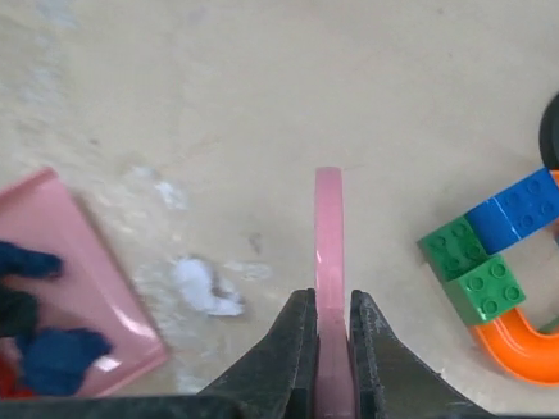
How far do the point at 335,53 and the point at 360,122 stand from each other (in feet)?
0.185

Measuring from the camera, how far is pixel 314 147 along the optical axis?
0.399 meters

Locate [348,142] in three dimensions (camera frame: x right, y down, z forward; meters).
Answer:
(0.050, -0.048, 0.400)

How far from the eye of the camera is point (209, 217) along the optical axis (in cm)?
39.0

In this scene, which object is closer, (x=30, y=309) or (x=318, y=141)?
(x=30, y=309)

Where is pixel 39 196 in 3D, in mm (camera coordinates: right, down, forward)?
(-161, -8, 394)

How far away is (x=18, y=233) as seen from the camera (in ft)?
1.276

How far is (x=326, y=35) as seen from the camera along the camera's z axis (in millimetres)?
417

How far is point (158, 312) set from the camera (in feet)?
1.238

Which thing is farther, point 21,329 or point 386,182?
point 386,182

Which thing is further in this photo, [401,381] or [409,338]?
[409,338]

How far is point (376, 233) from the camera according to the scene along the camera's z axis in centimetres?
38.6

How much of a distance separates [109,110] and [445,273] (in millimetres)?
256

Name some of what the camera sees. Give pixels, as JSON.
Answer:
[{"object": "pink brush", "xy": [330, 233]}]

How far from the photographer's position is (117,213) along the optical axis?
1.285 ft

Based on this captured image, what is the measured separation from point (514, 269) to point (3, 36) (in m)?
0.398

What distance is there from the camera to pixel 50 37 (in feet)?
1.374

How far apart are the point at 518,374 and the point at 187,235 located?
0.771 ft
